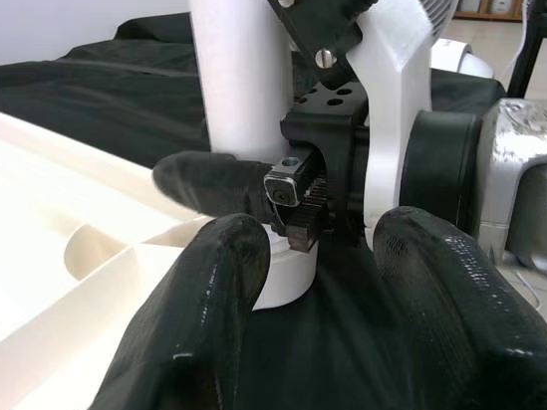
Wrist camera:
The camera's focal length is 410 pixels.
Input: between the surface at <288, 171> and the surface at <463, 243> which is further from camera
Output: The surface at <288, 171>
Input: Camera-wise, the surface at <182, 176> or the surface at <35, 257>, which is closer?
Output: The surface at <182, 176>
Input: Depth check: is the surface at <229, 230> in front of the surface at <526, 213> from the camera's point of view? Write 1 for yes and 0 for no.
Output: 1
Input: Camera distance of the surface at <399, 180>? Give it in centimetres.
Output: 12.9 cm
